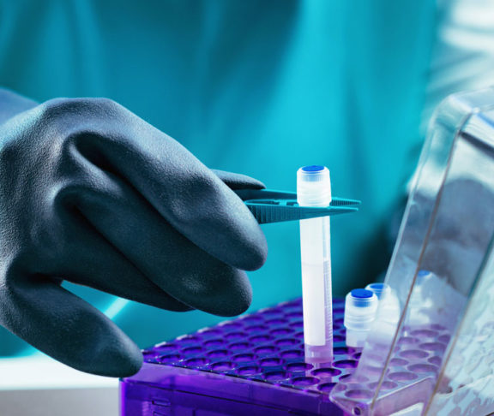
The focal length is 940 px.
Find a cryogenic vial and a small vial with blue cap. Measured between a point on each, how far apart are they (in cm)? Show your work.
Cryogenic vial: at (316, 264), depth ≈ 38.3 cm
Small vial with blue cap: at (359, 316), depth ≈ 38.9 cm
Gap across the image ≈ 2.9 cm
Depth gap = 38.9 - 38.3 = 0.6 cm
Straight-line distance = √(gap across the image² + depth gap²) = √(2.9² + 0.6²) = 3.0 cm
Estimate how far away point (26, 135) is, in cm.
35.4
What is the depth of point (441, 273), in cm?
31.6
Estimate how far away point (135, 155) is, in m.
0.340
